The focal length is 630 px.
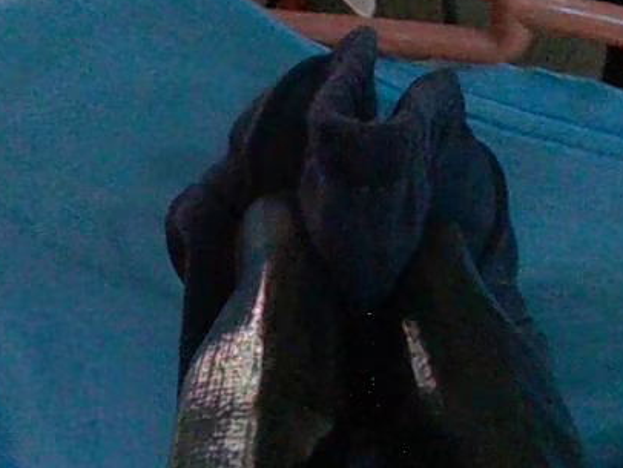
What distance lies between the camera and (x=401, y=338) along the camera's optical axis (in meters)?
0.07

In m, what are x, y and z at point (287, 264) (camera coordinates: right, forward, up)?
(-0.003, 0.068, -0.003)

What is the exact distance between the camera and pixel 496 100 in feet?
0.46

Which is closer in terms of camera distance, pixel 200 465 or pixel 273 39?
pixel 200 465

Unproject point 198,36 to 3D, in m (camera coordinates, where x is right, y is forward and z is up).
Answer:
(-0.026, 0.142, 0.046)

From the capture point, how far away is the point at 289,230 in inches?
2.82

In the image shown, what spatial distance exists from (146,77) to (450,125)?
0.284 feet

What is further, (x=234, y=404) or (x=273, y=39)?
(x=273, y=39)

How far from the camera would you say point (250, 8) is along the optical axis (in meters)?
0.14

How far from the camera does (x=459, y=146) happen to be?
93 mm

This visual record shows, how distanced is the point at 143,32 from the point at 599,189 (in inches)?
4.44

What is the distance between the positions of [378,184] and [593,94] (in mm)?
93

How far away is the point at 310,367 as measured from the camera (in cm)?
6.1

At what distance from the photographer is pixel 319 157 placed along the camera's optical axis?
0.07 metres

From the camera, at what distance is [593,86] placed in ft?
0.45

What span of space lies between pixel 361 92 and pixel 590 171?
79mm

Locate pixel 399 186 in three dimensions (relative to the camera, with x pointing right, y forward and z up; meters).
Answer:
(0.010, 0.068, 0.005)

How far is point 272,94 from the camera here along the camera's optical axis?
0.311 ft

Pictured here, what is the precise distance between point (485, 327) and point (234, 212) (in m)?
0.05

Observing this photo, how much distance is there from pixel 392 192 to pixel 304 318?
1.6cm
